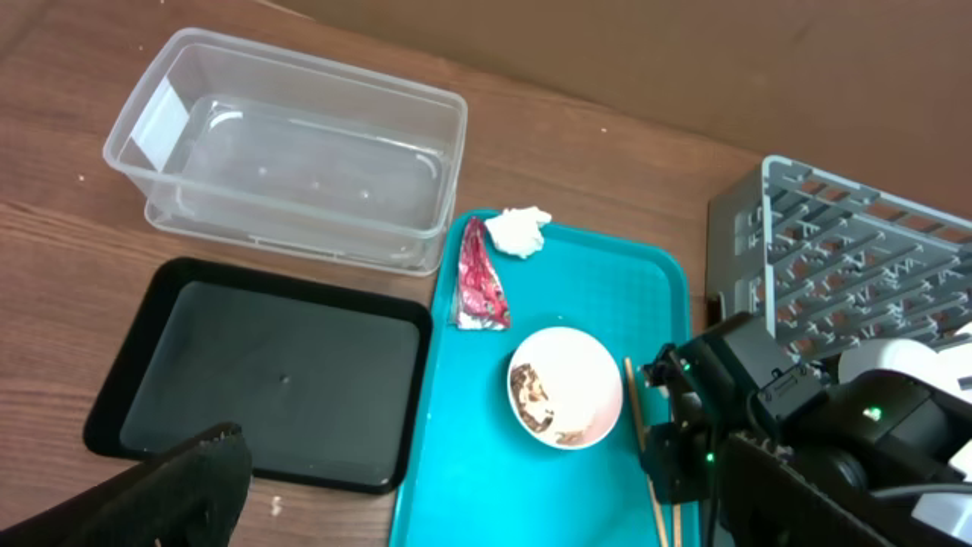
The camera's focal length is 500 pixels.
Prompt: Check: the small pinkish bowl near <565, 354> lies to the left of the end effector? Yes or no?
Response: No

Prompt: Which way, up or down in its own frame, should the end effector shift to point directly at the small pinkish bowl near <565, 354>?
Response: Down

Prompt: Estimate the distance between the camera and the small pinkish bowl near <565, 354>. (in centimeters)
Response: 52.6 centimeters

